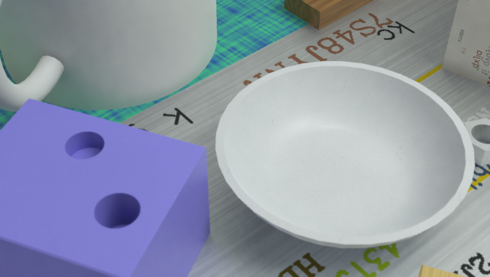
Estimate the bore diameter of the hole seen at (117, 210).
approx. 1.3cm
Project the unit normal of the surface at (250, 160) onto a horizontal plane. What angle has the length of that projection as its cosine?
approx. 46 deg
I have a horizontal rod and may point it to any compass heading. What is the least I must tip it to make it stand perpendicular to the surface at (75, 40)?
approx. 0 deg
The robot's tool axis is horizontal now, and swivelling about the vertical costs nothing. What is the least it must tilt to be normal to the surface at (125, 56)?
approx. 0 deg
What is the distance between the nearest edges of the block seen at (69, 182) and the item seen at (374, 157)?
approx. 0.7cm
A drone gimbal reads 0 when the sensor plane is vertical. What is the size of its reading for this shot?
approx. 45 deg
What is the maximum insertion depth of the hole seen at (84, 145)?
approx. 0.7cm
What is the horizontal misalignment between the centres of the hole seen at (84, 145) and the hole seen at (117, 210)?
approx. 2.9cm
